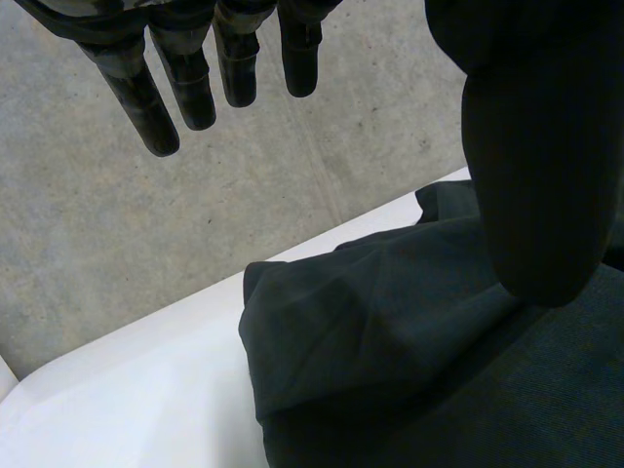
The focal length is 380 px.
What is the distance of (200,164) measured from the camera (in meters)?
0.612

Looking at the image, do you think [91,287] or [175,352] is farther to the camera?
[91,287]

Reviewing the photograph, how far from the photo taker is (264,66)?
619mm

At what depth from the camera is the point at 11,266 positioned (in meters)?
0.557

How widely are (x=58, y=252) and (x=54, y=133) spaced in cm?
17.5

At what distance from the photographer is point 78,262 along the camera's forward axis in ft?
1.911

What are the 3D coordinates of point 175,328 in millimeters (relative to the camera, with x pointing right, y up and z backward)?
(-186, -123, -515)

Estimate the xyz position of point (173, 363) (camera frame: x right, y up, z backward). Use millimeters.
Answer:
(-152, -137, -415)

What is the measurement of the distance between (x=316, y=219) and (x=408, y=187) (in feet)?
0.624

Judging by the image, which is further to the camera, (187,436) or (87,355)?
(87,355)

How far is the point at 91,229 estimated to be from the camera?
581 mm

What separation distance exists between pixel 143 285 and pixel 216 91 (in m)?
0.331

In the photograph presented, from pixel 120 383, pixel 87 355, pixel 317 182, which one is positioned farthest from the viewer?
pixel 317 182

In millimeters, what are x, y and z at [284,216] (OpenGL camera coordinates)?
(-50, 35, -666)

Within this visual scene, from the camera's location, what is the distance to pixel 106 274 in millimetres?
597

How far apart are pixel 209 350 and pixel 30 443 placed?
192 mm

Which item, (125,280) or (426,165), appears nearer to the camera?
(125,280)

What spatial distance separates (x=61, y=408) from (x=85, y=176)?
1.056ft

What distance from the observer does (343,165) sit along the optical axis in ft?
2.244

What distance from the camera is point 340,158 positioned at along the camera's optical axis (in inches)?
26.78

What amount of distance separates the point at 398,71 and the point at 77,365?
69.7cm

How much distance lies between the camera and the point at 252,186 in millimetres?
642

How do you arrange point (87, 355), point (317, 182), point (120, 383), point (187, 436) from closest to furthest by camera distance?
point (187, 436), point (120, 383), point (87, 355), point (317, 182)
